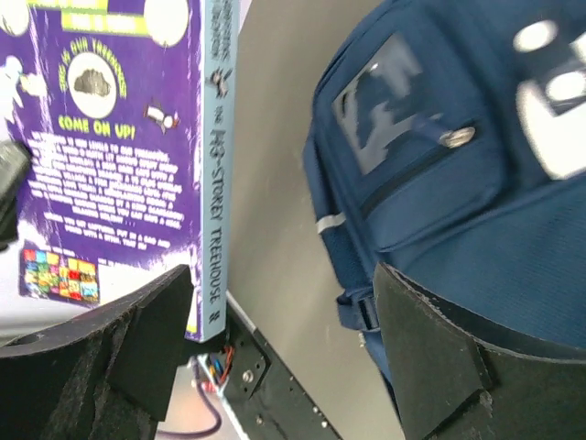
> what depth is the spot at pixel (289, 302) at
The spot at pixel (289, 302) sits about 435 millimeters away.
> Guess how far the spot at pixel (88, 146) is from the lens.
I'd say 205 millimeters.
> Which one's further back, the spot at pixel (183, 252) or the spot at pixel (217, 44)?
The spot at pixel (183, 252) sits farther back.
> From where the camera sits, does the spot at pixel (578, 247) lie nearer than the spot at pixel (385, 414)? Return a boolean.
True
